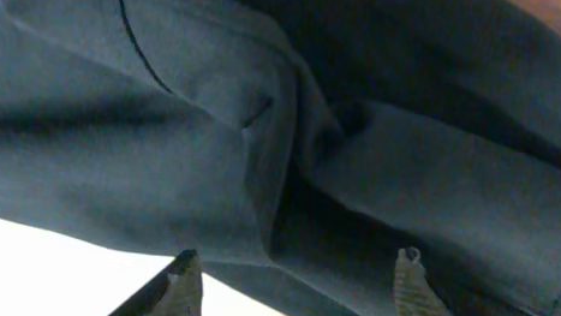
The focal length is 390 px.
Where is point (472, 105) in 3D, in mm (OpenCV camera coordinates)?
(61, -17, 121)

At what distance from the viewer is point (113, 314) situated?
66 mm

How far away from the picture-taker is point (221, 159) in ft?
0.41

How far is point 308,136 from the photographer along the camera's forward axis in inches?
4.66

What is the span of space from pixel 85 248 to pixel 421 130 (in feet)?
0.44

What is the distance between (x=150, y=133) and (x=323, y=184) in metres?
0.06

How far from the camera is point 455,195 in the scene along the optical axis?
112 millimetres

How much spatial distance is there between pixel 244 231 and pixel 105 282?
0.07 m

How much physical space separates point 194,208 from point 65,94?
0.179ft

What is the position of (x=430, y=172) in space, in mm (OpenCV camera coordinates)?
(44, 4, 114)

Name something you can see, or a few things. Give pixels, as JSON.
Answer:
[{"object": "dark fabric", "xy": [274, 127]}]

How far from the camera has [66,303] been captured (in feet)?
0.55

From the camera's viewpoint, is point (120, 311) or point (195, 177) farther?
point (195, 177)

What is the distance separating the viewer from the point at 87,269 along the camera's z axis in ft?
0.53

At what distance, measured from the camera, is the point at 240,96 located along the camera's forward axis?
0.11 metres

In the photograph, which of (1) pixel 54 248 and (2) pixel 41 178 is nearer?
(2) pixel 41 178

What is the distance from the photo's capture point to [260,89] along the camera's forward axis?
11.3 cm

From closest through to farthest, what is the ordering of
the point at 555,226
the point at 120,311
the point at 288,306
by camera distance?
the point at 120,311 → the point at 555,226 → the point at 288,306
